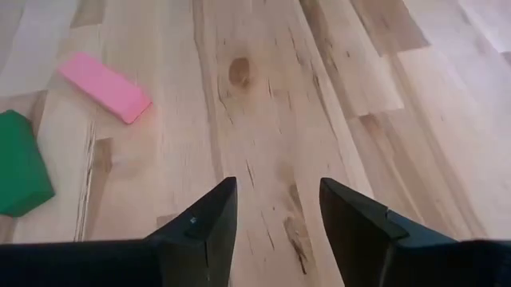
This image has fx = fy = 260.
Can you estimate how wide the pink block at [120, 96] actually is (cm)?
2.4 centimeters
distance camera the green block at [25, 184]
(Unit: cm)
15.5 centimeters
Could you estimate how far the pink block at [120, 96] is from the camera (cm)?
18.4 centimeters
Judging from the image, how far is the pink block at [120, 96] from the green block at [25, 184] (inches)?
3.1 inches
